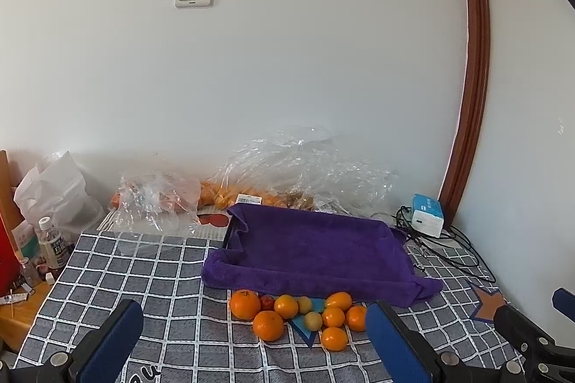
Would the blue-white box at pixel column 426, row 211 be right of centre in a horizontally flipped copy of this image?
no

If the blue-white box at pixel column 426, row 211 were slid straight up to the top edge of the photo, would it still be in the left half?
no

